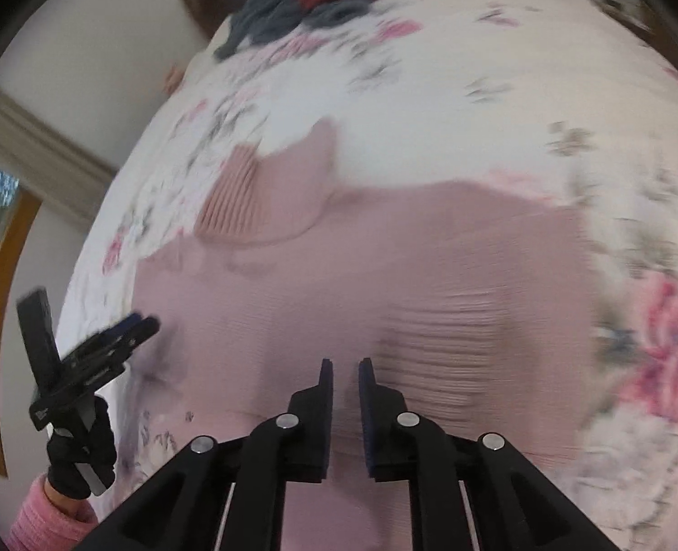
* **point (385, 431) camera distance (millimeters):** 76
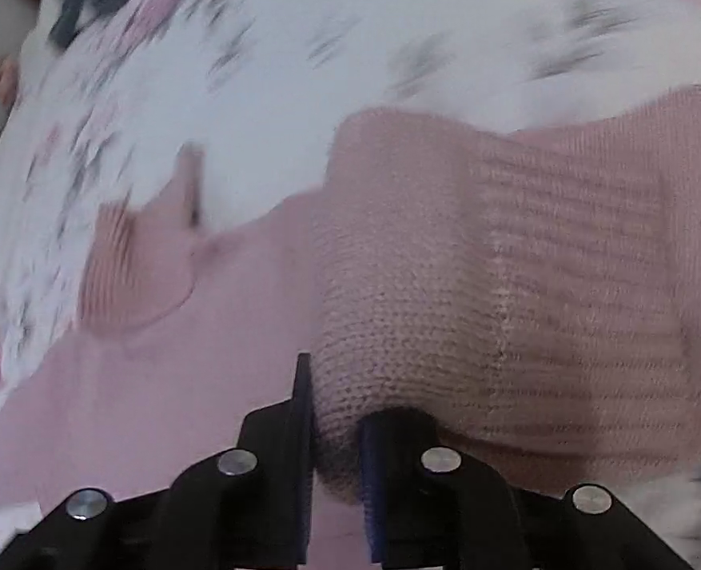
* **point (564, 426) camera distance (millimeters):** 113
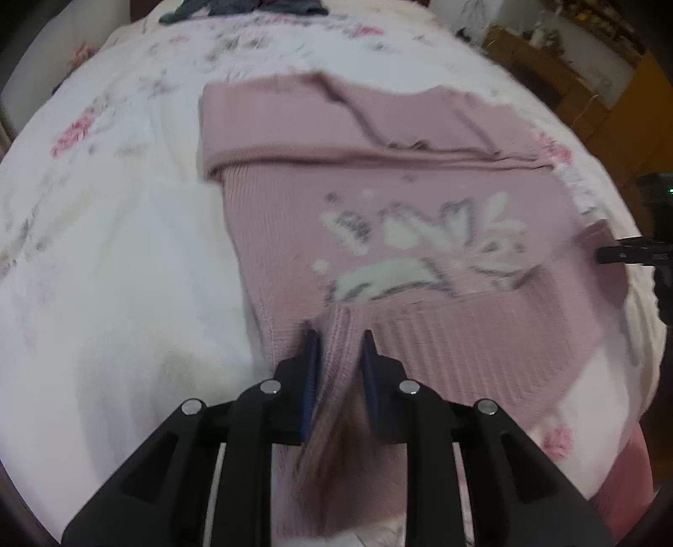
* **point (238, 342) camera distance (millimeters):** 125
